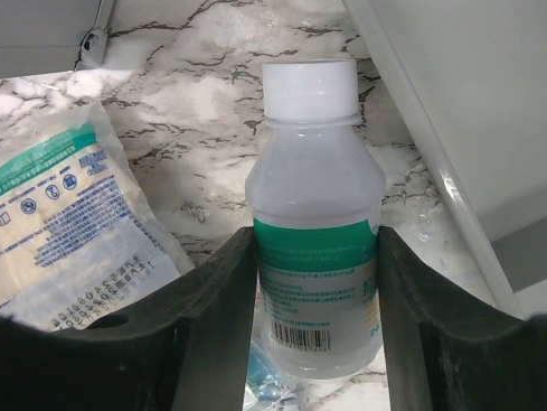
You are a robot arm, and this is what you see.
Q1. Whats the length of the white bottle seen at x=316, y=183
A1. Approximately 9.5cm

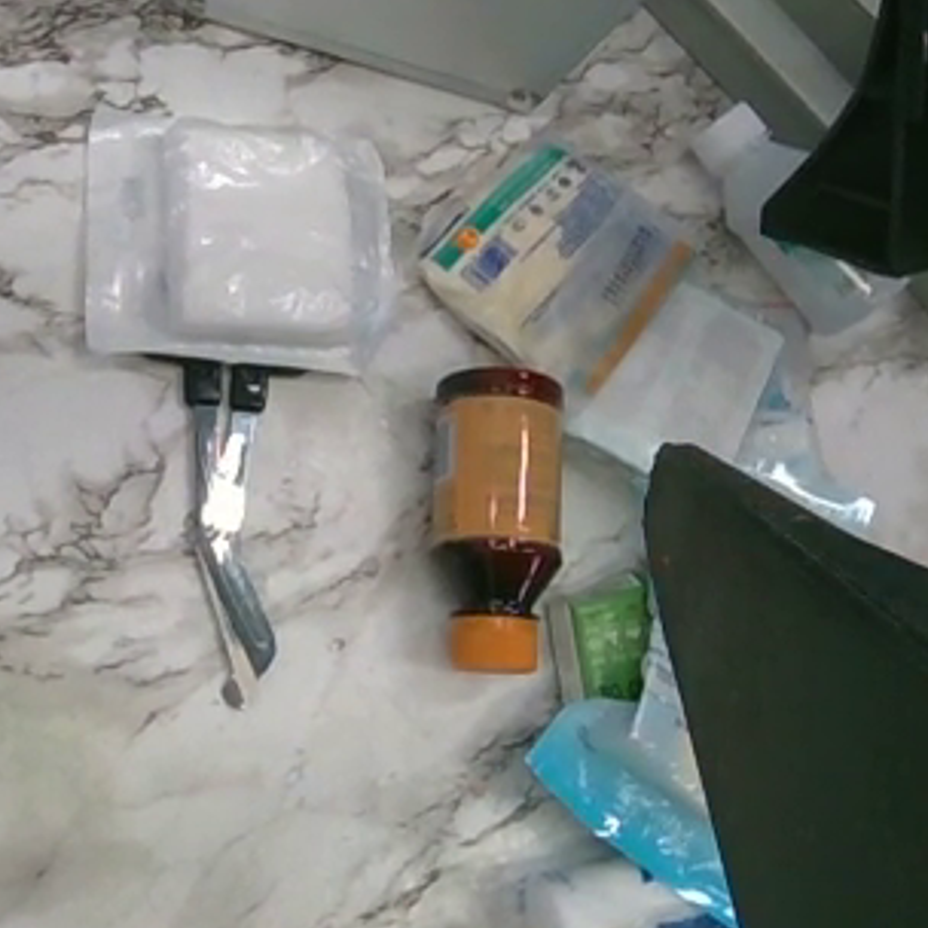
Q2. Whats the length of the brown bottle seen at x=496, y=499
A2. Approximately 9.8cm

